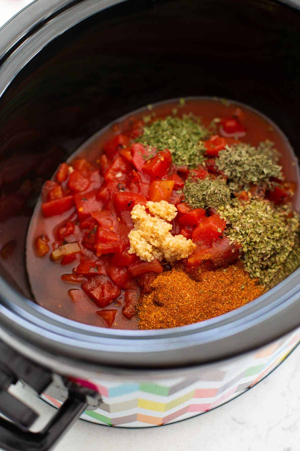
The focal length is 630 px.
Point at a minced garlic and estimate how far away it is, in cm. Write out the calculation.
Location: (157, 234)
Endpoints: (134, 206), (178, 259)
Apparent size = √((178 - 134)² + (259 - 206)²) = 69 px
True size ≈ 5.5 cm
Depth = focal length · true size / apparent size = 630 · 5.5 / 69 = 50.2 cm
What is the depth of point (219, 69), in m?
0.606
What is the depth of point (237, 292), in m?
0.506
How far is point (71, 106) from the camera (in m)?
0.573
